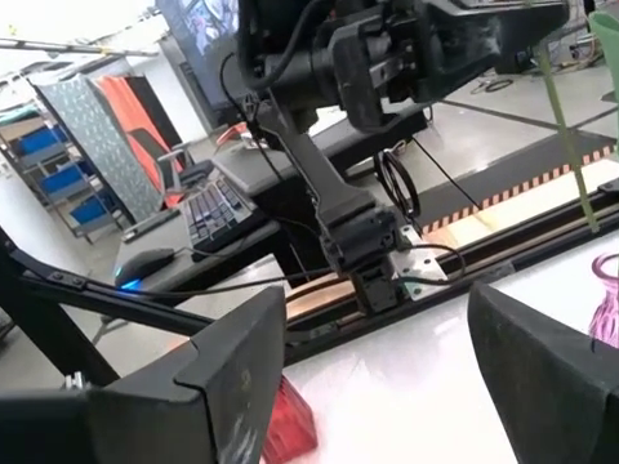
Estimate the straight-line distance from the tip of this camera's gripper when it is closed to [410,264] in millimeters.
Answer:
450

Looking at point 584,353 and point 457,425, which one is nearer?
point 584,353

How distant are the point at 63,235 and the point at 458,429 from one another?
463.6 cm

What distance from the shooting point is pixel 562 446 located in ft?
0.213

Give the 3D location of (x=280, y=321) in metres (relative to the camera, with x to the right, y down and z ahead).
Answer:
(-0.006, 0.020, 0.093)

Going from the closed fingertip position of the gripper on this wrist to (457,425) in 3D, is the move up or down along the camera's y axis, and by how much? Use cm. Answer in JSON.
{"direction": "down", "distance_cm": 15.1}

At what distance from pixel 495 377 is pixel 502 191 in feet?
8.059

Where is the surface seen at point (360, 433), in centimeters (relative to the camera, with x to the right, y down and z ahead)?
(4.9, 19.3, 39.2)

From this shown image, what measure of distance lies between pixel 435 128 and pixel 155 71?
3054mm

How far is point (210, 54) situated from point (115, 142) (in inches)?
112.61

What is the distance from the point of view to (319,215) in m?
0.476

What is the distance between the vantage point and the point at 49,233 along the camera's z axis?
4.071 m

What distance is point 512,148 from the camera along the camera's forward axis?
2.723 m

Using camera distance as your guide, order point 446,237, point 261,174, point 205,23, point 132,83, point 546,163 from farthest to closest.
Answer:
point 132,83, point 546,163, point 205,23, point 261,174, point 446,237

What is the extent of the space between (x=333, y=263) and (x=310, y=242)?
329 millimetres

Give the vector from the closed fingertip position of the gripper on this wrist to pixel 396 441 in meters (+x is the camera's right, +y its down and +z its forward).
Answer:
(0.060, 0.170, 0.261)

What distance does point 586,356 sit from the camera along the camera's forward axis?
0.064 meters

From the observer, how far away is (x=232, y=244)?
78.5 centimetres

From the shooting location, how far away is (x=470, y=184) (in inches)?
99.99

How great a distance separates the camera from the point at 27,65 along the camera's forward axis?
13.481ft

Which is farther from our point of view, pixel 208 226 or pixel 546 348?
pixel 208 226

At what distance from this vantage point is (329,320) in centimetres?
55.6

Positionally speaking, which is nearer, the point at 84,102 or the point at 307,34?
the point at 307,34

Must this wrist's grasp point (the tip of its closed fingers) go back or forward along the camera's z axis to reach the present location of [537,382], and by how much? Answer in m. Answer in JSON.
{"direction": "back", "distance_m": 0.036}

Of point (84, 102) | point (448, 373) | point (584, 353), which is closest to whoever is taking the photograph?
point (584, 353)

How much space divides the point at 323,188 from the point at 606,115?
2913 mm

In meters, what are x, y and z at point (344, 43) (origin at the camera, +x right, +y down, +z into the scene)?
(0.018, -0.096, 0.211)
